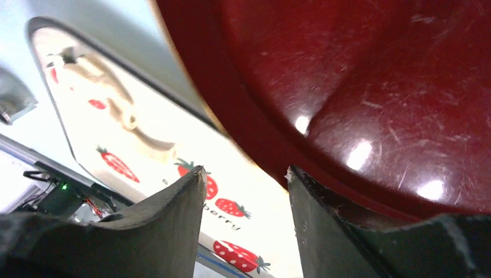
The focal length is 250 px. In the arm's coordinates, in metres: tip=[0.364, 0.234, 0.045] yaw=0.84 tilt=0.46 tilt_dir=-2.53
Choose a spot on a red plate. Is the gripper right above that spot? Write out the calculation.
Red plate: at (343, 84)
Spot straight below the gripper: (249, 164)
Offset right in the image ≈ 0.038 m
Offset up in the image ≈ 0.052 m
Image right, in the arm's axes = (cos(yaw), sin(yaw)) = (cos(0.84), sin(0.84)) = (0.667, 0.745)
Image up, in the arm's axes = (-sin(yaw), cos(yaw)) = (-0.745, 0.667)
Move = offset right × image right + offset up × image up = 0.038 × (0.667, 0.745) + 0.052 × (-0.745, 0.667) = (-0.013, 0.063) m
New position = tip + move = (0.364, 0.234) + (-0.013, 0.063) = (0.351, 0.297) m
Distance to move = √((-0.013)² + 0.063²) = 0.064 m
Lined up (within 0.02 m)? 0.064 ≥ 0.02, so no
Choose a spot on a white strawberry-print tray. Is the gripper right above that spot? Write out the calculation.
White strawberry-print tray: at (248, 230)
Spot straight below the gripper: (249, 164)
Offset right in the image ≈ -0.014 m
Offset up in the image ≈ -0.161 m
Image right, in the arm's axes = (cos(yaw), sin(yaw)) = (cos(0.84), sin(0.84)) = (0.667, 0.745)
Image up, in the arm's axes = (-sin(yaw), cos(yaw)) = (-0.745, 0.667)
Move = offset right × image right + offset up × image up = -0.014 × (0.667, 0.745) + (-0.161) × (-0.745, 0.667) = (0.111, -0.118) m
New position = tip + move = (0.364, 0.234) + (0.111, -0.118) = (0.475, 0.116) m
Distance to move = √(0.111² + (-0.118)²) = 0.162 m
Lined up (within 0.02 m)? 0.162 ≥ 0.02, so no
